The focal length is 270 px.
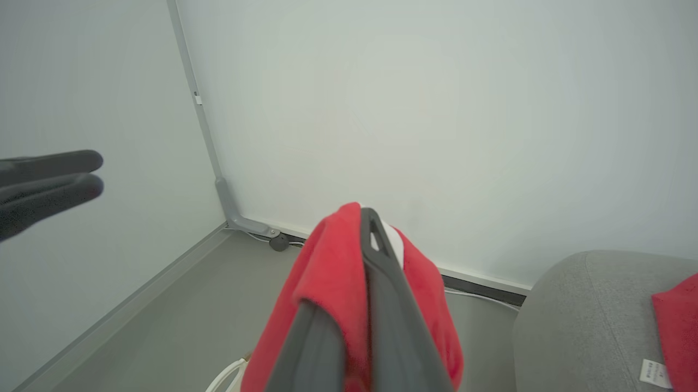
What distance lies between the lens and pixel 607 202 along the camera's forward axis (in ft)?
1.51

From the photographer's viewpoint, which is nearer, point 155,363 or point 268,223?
point 155,363

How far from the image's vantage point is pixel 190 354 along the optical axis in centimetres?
55.6

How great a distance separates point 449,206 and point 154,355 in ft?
2.31

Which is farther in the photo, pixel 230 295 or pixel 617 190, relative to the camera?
pixel 230 295

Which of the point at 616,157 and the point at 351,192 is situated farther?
the point at 351,192

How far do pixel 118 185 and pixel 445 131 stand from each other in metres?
0.67

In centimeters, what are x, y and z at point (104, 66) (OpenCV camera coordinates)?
(-45.5, -23.8, 47.9)

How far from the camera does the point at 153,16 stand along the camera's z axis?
54.0 centimetres

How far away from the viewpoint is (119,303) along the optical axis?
1.900 feet

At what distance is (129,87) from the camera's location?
1.730 ft

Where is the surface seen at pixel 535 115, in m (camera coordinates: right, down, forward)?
(0.311, -0.132, 0.444)

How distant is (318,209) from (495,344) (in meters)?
0.52

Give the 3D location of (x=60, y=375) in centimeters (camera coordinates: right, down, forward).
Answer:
(-57.1, 36.2, 48.9)

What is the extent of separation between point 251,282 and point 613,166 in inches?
31.84

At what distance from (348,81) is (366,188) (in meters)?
0.24

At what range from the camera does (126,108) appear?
1.740 feet

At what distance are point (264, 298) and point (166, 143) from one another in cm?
44.1

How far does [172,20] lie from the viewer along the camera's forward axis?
57.6 cm

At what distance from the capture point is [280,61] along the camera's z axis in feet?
1.87

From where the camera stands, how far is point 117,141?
0.53 m

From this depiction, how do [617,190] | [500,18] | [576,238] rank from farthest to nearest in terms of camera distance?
[576,238] > [617,190] > [500,18]

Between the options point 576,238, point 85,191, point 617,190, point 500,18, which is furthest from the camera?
point 576,238
